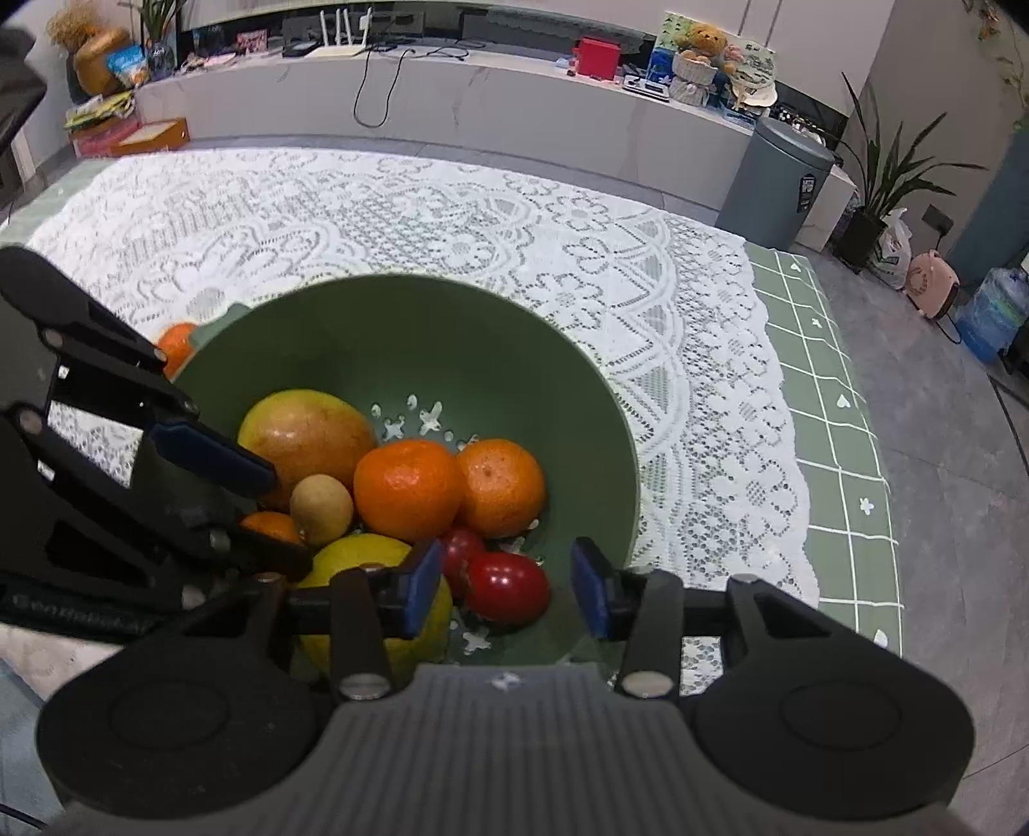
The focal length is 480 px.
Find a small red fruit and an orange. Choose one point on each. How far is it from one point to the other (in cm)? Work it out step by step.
Small red fruit: pixel (509, 590), depth ≈ 18.1 cm
Orange: pixel (409, 486), depth ≈ 18.1 cm
Difference in the image plane ≈ 5.6 cm
Depth difference = 18.1 - 18.1 = 0.0 cm
Straight-line distance = √(difference in the image plane² + depth difference²) = √(5.6² + 0.0²) = 5.6 cm
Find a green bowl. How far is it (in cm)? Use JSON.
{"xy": [370, 341], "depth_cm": 23.6}
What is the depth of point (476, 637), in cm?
20.3
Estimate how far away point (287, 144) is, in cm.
136.5
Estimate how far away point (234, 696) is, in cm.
4.8
